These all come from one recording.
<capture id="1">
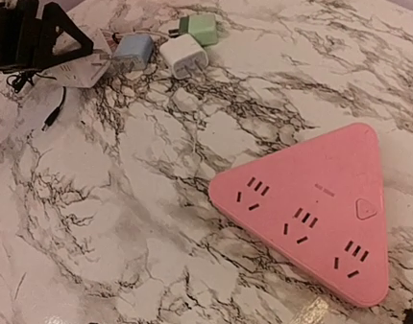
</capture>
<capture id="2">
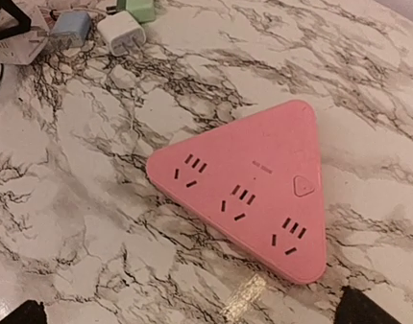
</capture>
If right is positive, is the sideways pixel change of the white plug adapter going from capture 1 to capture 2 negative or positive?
negative
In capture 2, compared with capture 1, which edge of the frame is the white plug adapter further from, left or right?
right
